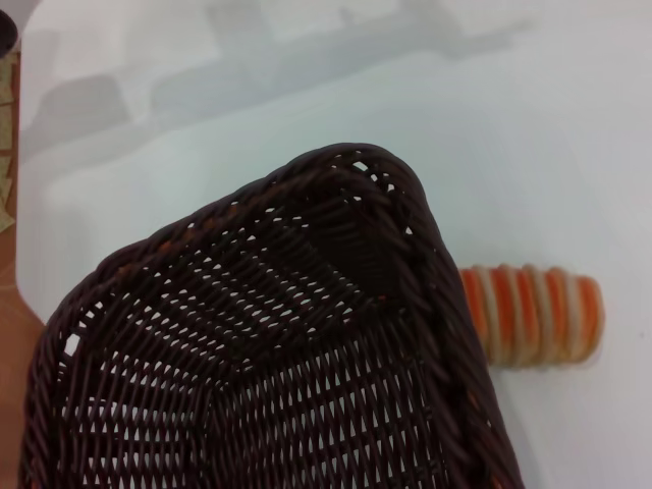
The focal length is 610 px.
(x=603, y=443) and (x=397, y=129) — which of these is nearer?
(x=603, y=443)

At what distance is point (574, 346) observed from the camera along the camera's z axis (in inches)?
13.64

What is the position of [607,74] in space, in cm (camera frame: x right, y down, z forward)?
(19.5, -12.2, 44.2)

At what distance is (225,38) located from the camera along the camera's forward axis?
0.514 metres

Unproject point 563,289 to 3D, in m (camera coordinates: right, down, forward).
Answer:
(0.131, 0.025, 0.351)

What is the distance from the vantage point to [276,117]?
475mm

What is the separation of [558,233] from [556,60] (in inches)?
5.45

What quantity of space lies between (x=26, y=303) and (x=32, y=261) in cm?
3.2

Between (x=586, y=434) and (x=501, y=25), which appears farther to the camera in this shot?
(x=501, y=25)

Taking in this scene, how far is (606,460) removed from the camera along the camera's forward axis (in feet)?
1.126

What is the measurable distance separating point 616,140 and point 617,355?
14.9 centimetres

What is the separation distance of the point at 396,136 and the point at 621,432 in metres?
0.240

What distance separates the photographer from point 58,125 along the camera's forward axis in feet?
1.661

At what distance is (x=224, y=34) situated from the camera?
0.516 metres

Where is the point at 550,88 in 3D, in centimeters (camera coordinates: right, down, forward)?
(15.6, -11.3, 44.5)

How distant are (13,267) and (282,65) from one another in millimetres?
255

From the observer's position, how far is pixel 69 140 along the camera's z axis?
499mm

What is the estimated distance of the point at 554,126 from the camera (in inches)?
17.02

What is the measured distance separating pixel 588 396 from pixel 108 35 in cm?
46.8

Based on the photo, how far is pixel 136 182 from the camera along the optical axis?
47.4cm
